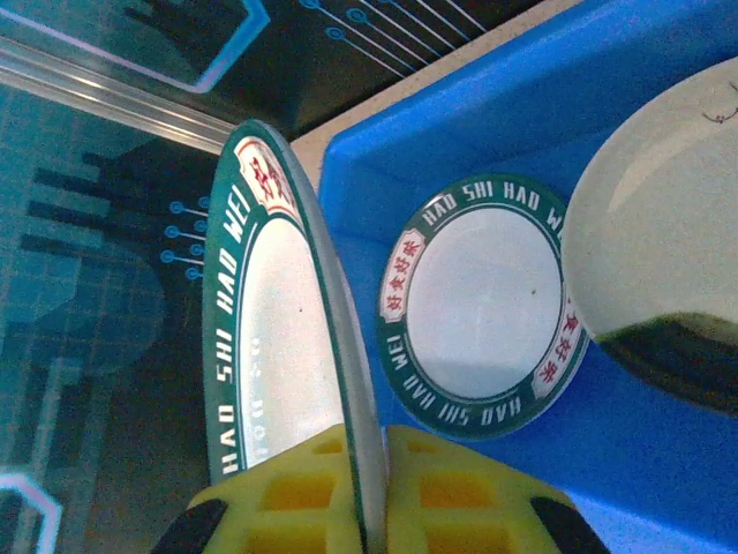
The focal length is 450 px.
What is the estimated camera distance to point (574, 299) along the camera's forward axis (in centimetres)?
22.7

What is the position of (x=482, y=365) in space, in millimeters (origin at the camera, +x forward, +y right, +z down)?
(306, 76, 57)

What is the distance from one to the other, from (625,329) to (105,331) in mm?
617

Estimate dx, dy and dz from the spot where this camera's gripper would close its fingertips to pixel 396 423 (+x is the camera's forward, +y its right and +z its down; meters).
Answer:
(0.280, 0.020, 0.082)

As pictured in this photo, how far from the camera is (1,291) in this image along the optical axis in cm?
53.7

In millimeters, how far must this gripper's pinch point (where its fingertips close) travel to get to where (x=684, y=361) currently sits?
172

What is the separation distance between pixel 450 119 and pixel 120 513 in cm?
66.4

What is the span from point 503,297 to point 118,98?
1.873ft

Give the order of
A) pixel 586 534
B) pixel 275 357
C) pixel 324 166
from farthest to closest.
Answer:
pixel 324 166 → pixel 275 357 → pixel 586 534

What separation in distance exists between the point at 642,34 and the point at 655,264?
10.4 centimetres

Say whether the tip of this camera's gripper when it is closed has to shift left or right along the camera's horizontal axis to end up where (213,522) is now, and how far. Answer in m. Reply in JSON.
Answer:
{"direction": "left", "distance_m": 0.021}

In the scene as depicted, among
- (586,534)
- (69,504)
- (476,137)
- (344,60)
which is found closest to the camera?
(586,534)

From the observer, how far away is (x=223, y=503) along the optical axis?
0.062 m

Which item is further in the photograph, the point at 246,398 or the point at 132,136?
the point at 132,136

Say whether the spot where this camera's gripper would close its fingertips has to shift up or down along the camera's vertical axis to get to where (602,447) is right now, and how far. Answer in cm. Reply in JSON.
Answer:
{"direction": "down", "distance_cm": 5.5}

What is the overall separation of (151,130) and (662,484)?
2.244 ft

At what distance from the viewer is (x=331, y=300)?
0.231ft

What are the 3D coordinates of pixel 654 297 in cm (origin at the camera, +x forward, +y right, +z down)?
(21.7, 13.7, 0.8)

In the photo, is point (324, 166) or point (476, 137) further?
point (324, 166)

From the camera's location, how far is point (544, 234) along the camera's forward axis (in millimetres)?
279

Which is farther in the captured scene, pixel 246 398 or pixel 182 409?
pixel 182 409

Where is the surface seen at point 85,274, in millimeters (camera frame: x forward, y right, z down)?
(588, -374, -10)

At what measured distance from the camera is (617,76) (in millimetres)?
220

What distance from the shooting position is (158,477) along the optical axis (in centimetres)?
64.3

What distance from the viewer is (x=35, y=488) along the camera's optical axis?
0.558 metres

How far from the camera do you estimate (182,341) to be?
0.660m

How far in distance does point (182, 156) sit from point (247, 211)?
569 millimetres
